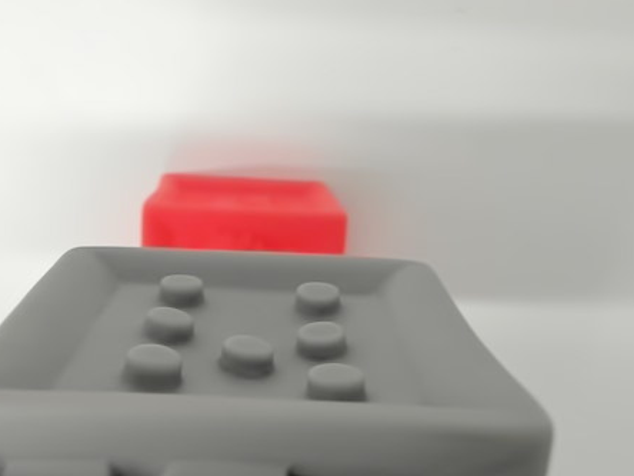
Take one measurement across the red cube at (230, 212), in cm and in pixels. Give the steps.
Physical span ~ 5.3 cm
Opposite edges: (143, 209), (346, 217)
Apparent span = sqrt((346 - 143)**2 + (217 - 209)**2) = 203 px
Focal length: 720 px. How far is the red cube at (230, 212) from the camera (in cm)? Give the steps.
Distance from the camera = focal length * physical span / apparent span = 720 * 5.3 / 203 = 18.8 cm
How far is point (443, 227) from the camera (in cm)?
24.1
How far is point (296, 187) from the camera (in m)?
0.230
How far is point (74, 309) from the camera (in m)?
0.090
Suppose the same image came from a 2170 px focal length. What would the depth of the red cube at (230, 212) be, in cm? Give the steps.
Distance from the camera = focal length * physical span / apparent span = 2170 * 5.3 / 203 = 56.7 cm
